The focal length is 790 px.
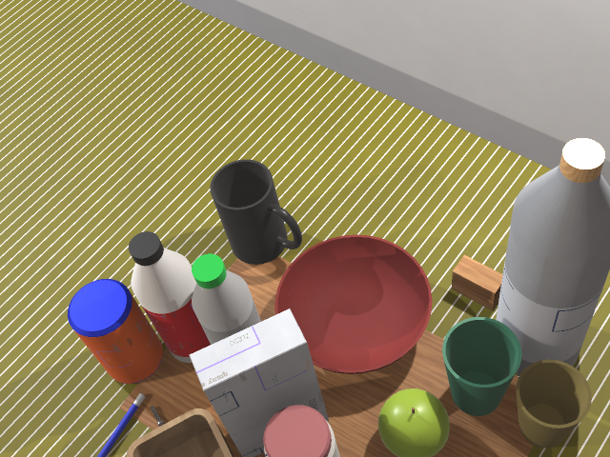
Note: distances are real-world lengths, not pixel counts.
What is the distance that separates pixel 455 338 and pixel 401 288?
126 millimetres

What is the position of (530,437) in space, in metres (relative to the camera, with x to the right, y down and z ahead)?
(0.217, 0.201, 0.755)

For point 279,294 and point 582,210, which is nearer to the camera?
point 582,210

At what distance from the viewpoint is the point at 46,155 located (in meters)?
1.08

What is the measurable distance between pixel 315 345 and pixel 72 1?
0.75m

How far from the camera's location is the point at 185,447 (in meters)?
0.81

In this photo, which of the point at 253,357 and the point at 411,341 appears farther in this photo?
the point at 411,341

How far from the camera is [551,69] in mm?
974

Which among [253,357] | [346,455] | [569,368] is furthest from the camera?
[346,455]

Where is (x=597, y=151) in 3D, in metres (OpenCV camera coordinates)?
(0.214, -0.056, 0.577)

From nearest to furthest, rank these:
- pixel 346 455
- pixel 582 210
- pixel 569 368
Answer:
1. pixel 582 210
2. pixel 569 368
3. pixel 346 455

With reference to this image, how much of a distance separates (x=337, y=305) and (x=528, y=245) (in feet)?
0.98

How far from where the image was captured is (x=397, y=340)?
0.84m

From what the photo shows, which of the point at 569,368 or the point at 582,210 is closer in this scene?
the point at 582,210

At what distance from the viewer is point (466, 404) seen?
2.518 feet

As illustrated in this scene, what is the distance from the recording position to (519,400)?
2.343ft

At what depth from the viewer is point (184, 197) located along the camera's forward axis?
1.00 meters

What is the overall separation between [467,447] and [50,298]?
0.51m

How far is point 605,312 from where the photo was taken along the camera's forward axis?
84.0cm

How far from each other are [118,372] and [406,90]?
0.62m

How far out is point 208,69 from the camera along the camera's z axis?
1133mm

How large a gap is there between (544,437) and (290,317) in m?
0.27

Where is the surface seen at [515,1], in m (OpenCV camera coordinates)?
(0.249, -0.270, 0.932)
